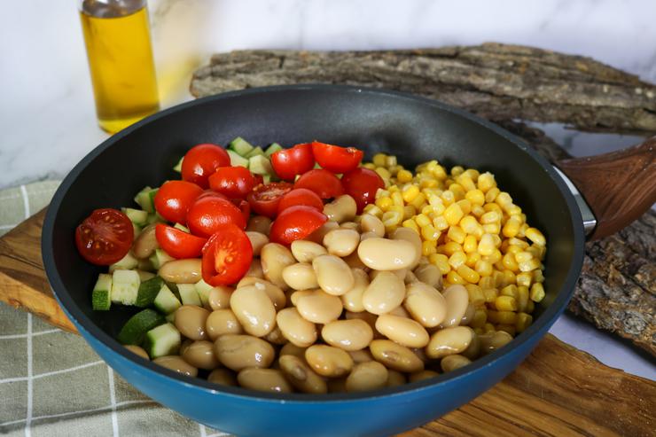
[INFO] 3D distance between the butter bean seen at 243,352 and the diced zucchini seen at 139,326: 6.3 cm.
[INFO] the pan rim seen at 312,398 depth (from camera): 49.0 cm.
[INFO] more remote of the butter bean seen at 243,352 and the spot at 121,89: The spot at 121,89.
[INFO] depth of the diced zucchini seen at 139,326: 57.3 cm.
[INFO] nearer of the spot at 314,302 and the spot at 329,171: The spot at 314,302.
[INFO] distance the pan rim seen at 312,398 to the spot at 121,89: 35.8 cm.
